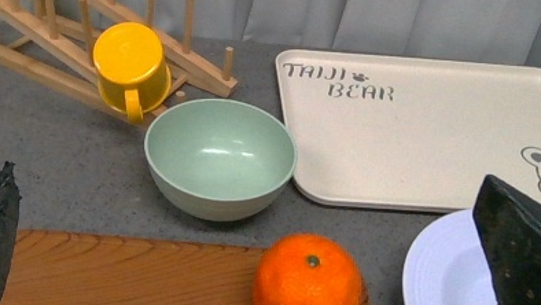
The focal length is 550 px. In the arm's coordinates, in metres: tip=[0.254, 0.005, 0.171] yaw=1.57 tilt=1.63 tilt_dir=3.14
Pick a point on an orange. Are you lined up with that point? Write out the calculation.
Orange: pixel (306, 293)
Where the gripper would land if it went straight down: below the picture
Offset right in the picture: about 0.070 m
Offset up in the picture: about 0.169 m
Picture right, in the arm's axes = (cos(yaw), sin(yaw)) = (cos(1.57), sin(1.57)) = (0.001, 1.000)
Picture up, in the arm's axes = (-sin(yaw), cos(yaw)) = (-1.000, 0.001)
Move = offset right * picture right + offset up * picture up = 0.070 * (0.001, 1.000) + 0.169 * (-1.000, 0.001) = (-0.169, 0.070) m
New position = tip + move = (0.254, 0.005) + (-0.169, 0.070) = (0.085, 0.075) m
Length of the move = sqrt((-0.169)^2 + 0.070^2) = 0.183 m
Lined up (within 0.02 m)? 0.183 >= 0.02, so no
